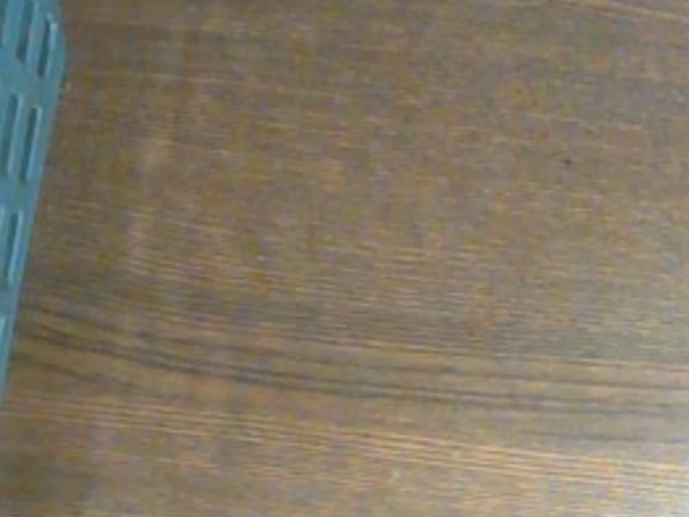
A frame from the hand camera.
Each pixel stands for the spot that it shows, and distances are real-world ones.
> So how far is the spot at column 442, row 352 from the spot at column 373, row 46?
5.0 inches
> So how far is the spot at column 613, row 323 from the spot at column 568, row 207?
2.0 inches
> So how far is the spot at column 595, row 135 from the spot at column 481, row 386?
4.4 inches
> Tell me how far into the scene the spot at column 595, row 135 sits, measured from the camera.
13.4 inches
